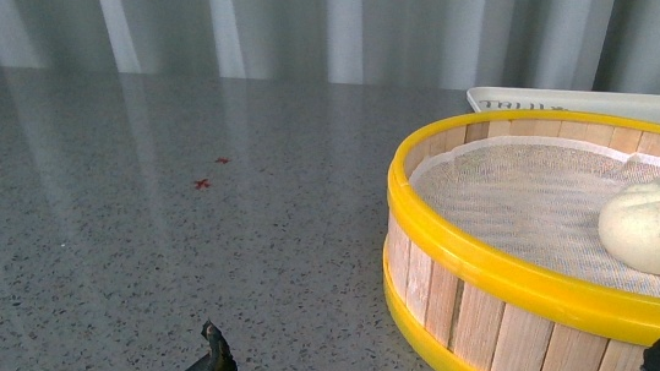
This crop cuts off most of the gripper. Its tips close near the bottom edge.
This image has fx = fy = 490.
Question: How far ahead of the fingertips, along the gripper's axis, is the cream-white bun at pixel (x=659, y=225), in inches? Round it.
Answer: 5 in

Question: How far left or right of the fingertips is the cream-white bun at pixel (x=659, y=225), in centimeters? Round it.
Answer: Right: 12 cm

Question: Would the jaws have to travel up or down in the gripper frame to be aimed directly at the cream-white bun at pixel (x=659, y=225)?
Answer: Down

